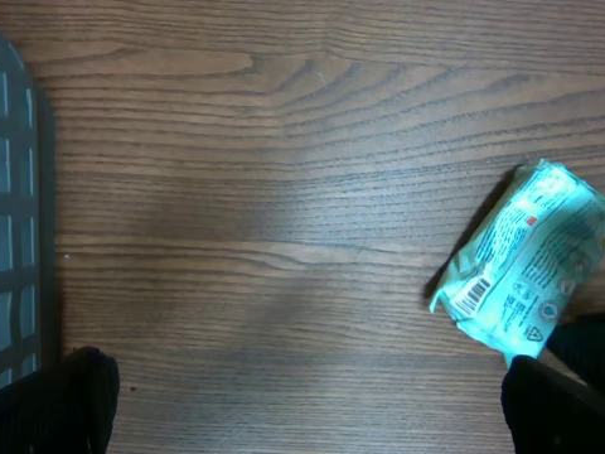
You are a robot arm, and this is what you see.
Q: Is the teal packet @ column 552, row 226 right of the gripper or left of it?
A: right
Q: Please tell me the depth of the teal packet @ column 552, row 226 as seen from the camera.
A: roughly 249mm
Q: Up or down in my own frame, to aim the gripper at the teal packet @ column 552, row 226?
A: down
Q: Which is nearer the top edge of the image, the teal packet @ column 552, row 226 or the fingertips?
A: the teal packet @ column 552, row 226
